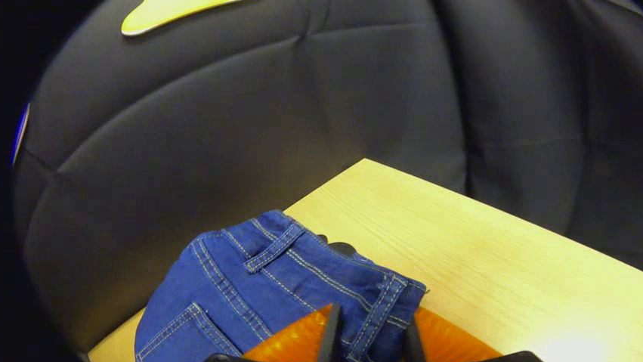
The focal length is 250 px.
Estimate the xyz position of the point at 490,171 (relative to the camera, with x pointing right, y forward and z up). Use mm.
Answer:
(368, 436, 30)

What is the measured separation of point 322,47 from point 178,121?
207 mm

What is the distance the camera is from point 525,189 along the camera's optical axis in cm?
39.1

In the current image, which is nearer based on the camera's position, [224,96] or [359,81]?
[224,96]

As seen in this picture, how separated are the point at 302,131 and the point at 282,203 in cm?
12.2

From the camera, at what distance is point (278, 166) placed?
326 millimetres

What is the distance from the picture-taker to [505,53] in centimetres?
27.4

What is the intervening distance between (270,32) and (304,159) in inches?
8.03

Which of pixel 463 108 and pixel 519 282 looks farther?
pixel 463 108

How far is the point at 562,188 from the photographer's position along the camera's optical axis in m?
0.321

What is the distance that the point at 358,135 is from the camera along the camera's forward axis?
0.375 metres

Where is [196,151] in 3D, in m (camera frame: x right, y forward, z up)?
(-0.149, 0.257, 0.041)

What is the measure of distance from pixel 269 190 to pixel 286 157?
0.057 m

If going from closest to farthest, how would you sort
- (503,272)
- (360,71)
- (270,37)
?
(503,272) < (270,37) < (360,71)

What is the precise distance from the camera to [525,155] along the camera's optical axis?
35.7 cm

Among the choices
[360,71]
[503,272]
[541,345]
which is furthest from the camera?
[360,71]

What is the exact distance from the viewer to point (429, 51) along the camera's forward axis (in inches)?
13.92

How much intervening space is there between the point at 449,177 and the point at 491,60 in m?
0.310

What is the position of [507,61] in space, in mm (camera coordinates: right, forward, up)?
(308, 281, 255)

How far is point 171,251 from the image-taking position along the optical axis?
0.918 ft

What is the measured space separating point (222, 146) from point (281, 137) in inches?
3.10

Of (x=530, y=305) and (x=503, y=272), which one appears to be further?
(x=503, y=272)

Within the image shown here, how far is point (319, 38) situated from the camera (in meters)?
0.274
